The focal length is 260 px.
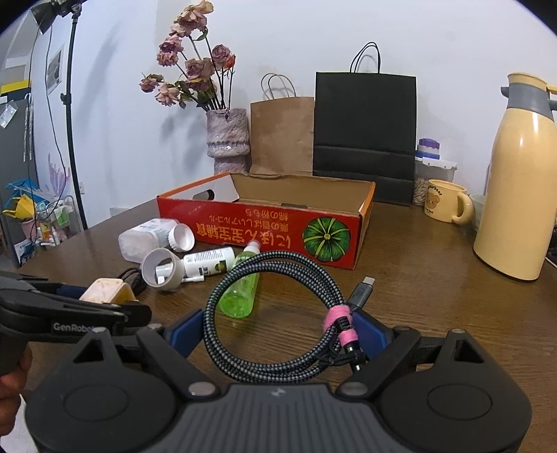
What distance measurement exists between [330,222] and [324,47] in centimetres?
62.4

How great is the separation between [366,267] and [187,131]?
85.9 centimetres

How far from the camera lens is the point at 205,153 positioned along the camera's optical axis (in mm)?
876

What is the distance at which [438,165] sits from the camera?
507 millimetres

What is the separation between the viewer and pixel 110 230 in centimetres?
47.6

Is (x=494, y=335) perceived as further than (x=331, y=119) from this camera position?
No

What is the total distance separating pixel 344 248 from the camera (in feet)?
0.994

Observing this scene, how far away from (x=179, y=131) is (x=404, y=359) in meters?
1.047

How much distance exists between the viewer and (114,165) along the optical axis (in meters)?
1.101

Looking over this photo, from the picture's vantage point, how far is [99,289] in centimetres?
18.9

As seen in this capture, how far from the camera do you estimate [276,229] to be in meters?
0.329

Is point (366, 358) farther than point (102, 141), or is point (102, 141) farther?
point (102, 141)

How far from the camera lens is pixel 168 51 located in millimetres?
499

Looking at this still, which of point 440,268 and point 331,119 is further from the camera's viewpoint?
point 331,119

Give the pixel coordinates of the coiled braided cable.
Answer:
(275, 314)

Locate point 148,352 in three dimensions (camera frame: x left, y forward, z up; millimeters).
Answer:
(41, 69, -32)

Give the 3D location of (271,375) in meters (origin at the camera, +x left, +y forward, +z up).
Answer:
(0.005, 0.122, -0.064)

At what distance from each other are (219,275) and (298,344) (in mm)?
140
